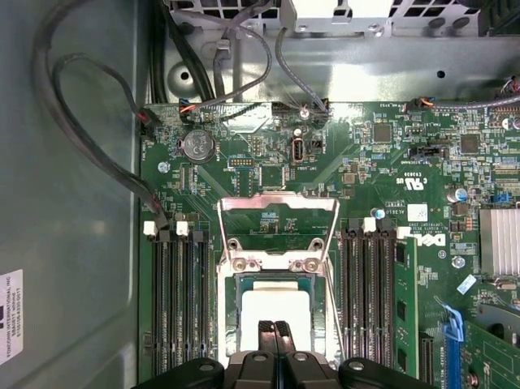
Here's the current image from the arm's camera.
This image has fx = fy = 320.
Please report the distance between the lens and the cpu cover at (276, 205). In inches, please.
around 8.3 inches
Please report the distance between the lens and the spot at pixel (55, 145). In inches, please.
around 5.2 inches
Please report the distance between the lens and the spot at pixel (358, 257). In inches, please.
around 8.2 inches
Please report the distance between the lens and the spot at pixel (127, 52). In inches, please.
around 8.0 inches
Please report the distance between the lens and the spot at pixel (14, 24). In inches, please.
around 4.4 inches
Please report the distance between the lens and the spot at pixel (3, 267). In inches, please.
around 4.2 inches
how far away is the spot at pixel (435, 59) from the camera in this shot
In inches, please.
around 9.0 inches
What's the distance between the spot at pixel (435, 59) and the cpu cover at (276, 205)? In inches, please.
around 6.2 inches
